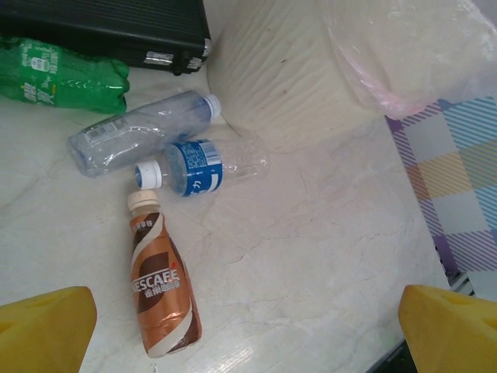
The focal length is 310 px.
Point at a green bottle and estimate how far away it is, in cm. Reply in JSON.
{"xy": [71, 74], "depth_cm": 29.4}
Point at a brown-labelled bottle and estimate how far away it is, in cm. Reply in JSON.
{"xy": [159, 291], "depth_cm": 28.7}
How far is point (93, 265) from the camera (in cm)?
31.4
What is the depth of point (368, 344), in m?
0.477
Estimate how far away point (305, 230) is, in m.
0.469
